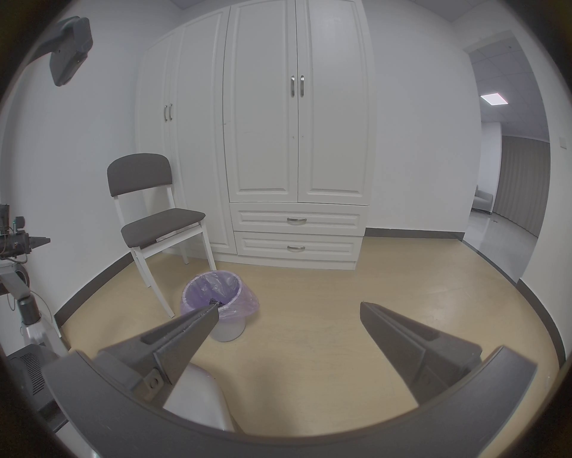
front-most of the point at (x=230, y=139), the point at (x=397, y=266): The point at (x=230, y=139).
front-most of the point at (x=329, y=138), the point at (x=403, y=266): The point at (x=329, y=138).
the point at (x=244, y=267) distance from lens: 103.1 cm.
the point at (x=191, y=244) depth estimate: 104.9 cm.
the point at (x=397, y=266) to the point at (x=244, y=267) dist: 111.8 cm.
estimated depth of the point at (x=408, y=145): 102.8 cm.
straight-line distance the point at (x=191, y=244) to the point at (x=403, y=266): 160.3 cm.
